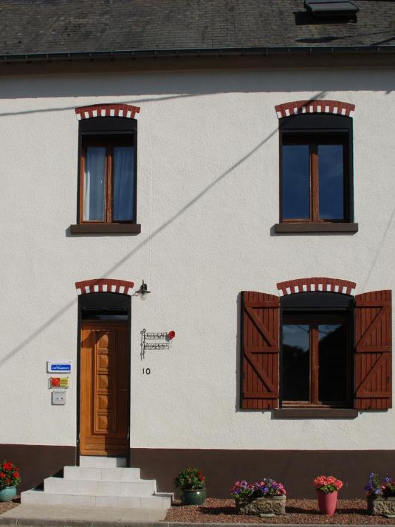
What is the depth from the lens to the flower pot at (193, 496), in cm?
1039.8
